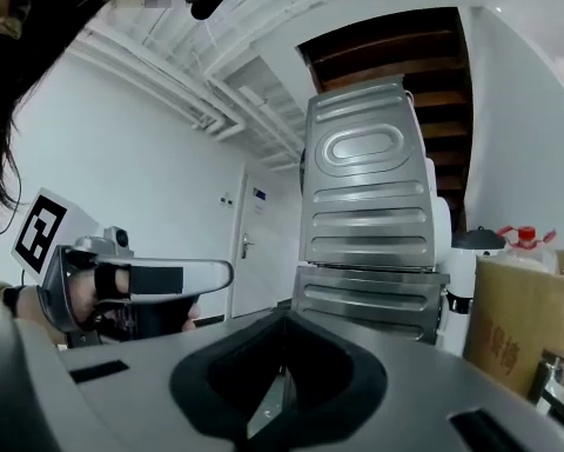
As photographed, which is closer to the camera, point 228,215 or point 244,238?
point 228,215

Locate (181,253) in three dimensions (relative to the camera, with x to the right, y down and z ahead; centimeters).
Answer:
(-100.5, 27.7, 164.2)

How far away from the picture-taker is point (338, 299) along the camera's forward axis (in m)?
0.56

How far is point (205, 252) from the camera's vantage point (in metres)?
1.85

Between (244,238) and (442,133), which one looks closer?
(442,133)

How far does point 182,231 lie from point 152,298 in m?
1.81

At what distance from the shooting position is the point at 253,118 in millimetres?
1894

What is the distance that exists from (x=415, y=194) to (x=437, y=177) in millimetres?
1611

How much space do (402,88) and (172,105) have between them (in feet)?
6.32

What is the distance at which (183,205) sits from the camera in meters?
1.68

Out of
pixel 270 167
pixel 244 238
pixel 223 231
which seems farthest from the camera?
pixel 270 167

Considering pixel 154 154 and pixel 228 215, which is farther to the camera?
pixel 228 215

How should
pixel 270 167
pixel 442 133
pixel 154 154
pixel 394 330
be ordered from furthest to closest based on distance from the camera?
pixel 270 167
pixel 154 154
pixel 442 133
pixel 394 330

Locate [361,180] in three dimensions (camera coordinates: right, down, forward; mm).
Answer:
(283, -162, 589)

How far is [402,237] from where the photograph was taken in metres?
0.48

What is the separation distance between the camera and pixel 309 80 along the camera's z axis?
124.4 cm

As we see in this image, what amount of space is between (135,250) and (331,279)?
1.61m

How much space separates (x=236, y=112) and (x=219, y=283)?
6.784 feet

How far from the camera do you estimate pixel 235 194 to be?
223.0 cm

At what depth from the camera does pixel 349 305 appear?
539mm

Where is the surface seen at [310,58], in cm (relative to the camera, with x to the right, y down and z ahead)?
(22.0, -135.8, 110.2)

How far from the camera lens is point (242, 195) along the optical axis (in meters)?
2.32

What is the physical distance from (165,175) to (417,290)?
2.00 metres
